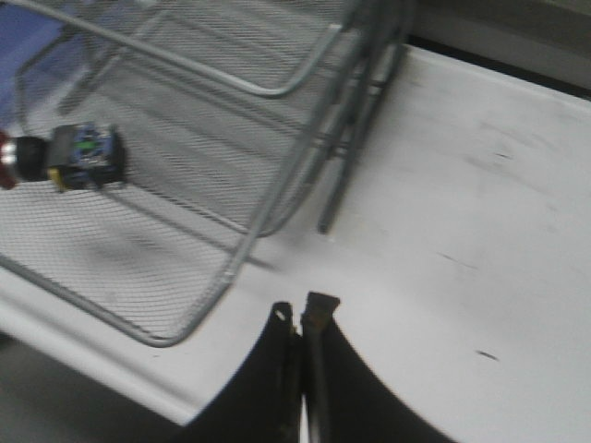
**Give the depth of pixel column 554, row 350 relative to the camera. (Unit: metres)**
0.353

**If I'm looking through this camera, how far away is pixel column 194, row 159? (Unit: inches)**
16.9

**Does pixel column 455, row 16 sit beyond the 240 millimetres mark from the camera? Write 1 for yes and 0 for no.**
1

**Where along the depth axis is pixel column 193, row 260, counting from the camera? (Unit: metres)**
0.372

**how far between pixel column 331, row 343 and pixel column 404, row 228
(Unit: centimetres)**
33.2

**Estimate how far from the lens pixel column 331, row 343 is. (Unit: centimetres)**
8.8

